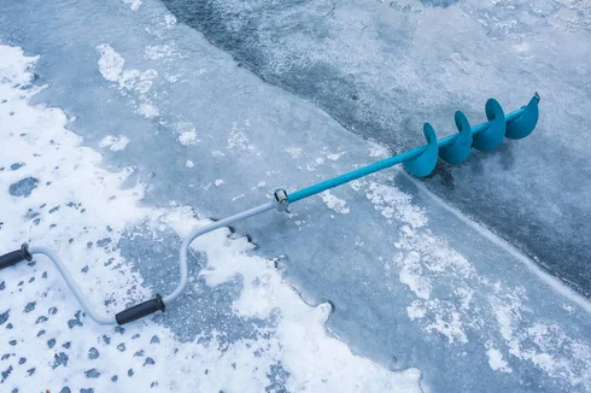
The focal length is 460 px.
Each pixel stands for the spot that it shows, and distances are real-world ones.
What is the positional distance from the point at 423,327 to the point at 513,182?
3.47 feet

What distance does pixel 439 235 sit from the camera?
2.45 meters

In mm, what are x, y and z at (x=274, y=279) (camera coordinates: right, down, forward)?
(-107, 414, 2304)

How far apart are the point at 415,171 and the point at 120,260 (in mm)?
1658

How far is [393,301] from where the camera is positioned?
224 centimetres

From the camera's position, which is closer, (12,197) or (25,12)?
(12,197)

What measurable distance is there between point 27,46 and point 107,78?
83 centimetres

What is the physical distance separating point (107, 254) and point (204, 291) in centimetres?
57

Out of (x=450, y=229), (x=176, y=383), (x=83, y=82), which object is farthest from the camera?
(x=83, y=82)

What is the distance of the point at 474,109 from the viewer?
299cm

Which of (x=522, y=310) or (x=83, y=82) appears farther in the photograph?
(x=83, y=82)

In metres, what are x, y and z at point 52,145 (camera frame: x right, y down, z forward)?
(-1.52, -0.32, 2.84)

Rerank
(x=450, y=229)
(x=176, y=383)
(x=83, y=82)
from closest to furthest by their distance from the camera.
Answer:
(x=176, y=383) < (x=450, y=229) < (x=83, y=82)

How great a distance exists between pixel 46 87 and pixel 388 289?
8.77 feet

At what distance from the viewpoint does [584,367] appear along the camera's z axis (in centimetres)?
206

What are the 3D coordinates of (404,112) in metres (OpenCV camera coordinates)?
(0.69, -0.53, 2.98)

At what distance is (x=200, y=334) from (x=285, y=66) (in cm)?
196

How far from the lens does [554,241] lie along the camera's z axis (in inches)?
95.5

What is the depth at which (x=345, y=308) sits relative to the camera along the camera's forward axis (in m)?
2.22

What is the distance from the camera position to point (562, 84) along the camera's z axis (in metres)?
3.13

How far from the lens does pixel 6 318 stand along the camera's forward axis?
2186 mm

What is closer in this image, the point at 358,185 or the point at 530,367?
the point at 530,367

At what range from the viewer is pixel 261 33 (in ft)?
11.5
